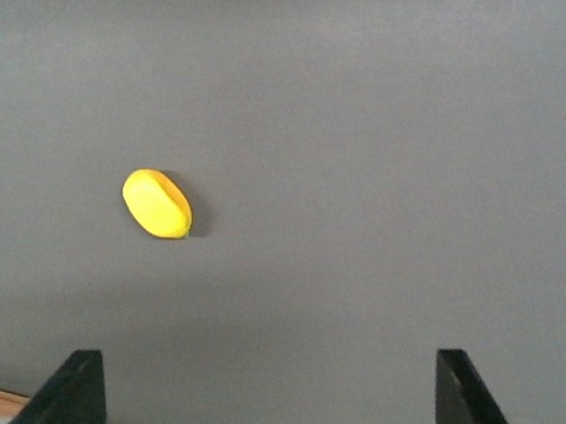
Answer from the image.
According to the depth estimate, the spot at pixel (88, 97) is 60.0 centimeters from the camera.
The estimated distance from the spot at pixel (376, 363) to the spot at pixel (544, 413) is 20.3 centimeters.
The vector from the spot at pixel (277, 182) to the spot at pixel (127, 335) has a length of 24.0 centimeters.
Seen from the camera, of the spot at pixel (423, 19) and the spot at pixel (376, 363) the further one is the spot at pixel (376, 363).
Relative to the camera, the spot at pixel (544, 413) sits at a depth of 67.4 centimeters.
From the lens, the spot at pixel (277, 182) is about 60.9 centimeters away.
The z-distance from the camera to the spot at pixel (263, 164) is 60.6 centimeters.
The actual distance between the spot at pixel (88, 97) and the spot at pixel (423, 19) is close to 35.1 centimeters.
